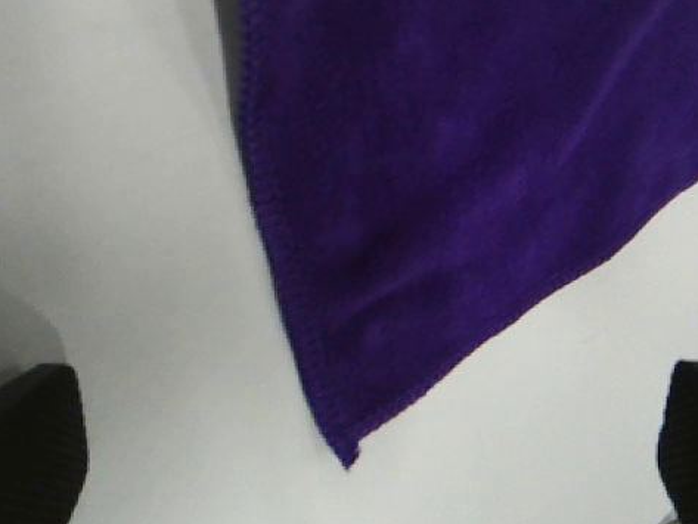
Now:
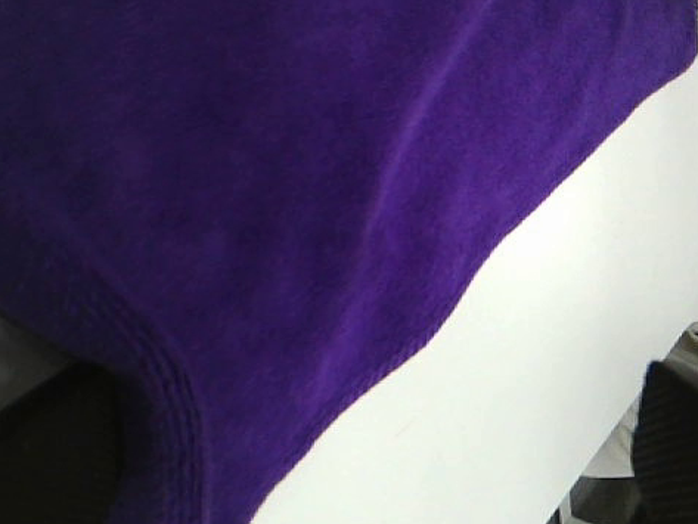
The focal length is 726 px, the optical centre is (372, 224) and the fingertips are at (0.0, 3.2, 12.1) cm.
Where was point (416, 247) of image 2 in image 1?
[609, 176]
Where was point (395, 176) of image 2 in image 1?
[596, 111]
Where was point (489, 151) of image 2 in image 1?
[673, 110]
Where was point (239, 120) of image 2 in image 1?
[495, 38]
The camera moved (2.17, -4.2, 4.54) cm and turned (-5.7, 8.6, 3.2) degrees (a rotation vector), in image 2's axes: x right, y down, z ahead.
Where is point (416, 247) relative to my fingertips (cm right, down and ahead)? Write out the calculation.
Same point in image 1: (609, 176)
Lens distortion: small
With the camera's turn undone = (609, 176) rotated by (5.7, -8.6, -3.2) degrees = (490, 96)
Shift in y = 96 − 247 = -151 px
Pixels from centre = 96 − 224 = -128 px
Depth = (focal length × move down − pixels from centre × move ahead) / shift = (726 × (-4.2) − (-128) × 4.54) / (-151) = (-3049.2 − (-581.12)) / (-151) = -2468.08 / (-151) = 16.3 cm
Right of the camera = (x − centre x) × depth / focal length = (416 − 372) × 16.3 / 726 = 1.0 cm
Down from the camera = (y − centre y) × depth / focal length = (247 − 224) × 16.3 / 726 = 0.5 cm
Offset = (right, down, depth) − fingertips = (1.0, 0.5, 16.3) − (0.0, 3.2, 12.1) = (1.0, -2.7, 4.2) cm
Between the fingers? no
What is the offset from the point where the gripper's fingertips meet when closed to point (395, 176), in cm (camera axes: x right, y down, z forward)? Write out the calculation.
Same point in image 1: (596, 111)
Lens distortion: small
With the camera's turn undone = (596, 111) rotated by (5.7, -8.6, -3.2) degrees = (476, 31)
Shift in y = 31 − 176 = -145 px
Pixels from centre = 31 − 224 = -193 px
Depth = (focal length × move down − pixels from centre × move ahead) / shift = (726 × (-4.2) − (-193) × 4.54) / (-145) = (-3049.2 − (-876.22)) / (-145) = -2172.98 / (-145) = 15.0 cm
Right of the camera = (x − centre x) × depth / focal length = (395 − 372) × 15.0 / 726 = 0.5 cm
Down from the camera = (y − centre y) × depth / focal length = (176 − 224) × 15.0 / 726 = -1.0 cm
Offset = (right, down, depth) − fingertips = (0.5, -1.0, 15.0) − (0.0, 3.2, 12.1) = (0.5, -4.2, 2.9) cm
Between the fingers? no
